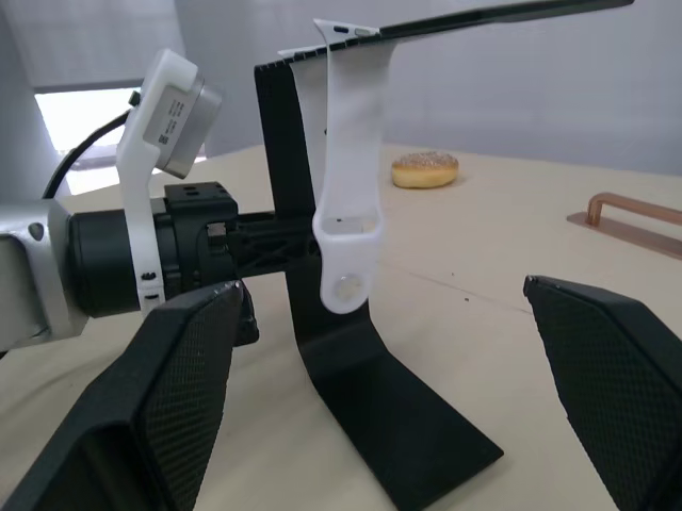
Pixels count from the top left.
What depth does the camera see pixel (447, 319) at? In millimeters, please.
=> 295 millimeters
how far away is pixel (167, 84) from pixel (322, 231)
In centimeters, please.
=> 7.8 centimeters
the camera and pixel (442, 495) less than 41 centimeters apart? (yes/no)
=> yes
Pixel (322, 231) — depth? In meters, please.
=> 0.173 meters
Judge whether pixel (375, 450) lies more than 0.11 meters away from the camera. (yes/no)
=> yes
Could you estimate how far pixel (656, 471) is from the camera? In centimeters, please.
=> 6.2 centimeters
